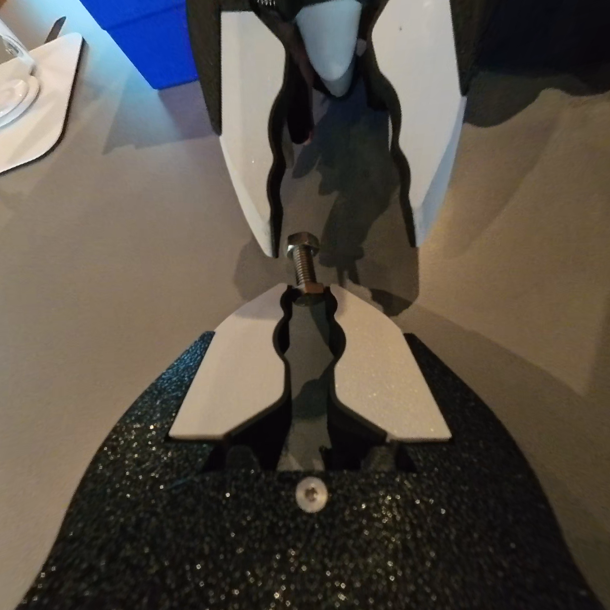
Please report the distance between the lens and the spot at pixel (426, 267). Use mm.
149 mm
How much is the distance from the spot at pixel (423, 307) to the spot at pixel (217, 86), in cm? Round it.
14 cm
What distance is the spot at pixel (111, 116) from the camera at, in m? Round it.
0.28 m
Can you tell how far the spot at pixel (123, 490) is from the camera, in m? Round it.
0.05 m
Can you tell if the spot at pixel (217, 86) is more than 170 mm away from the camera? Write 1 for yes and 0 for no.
0
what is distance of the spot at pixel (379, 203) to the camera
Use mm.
171 mm
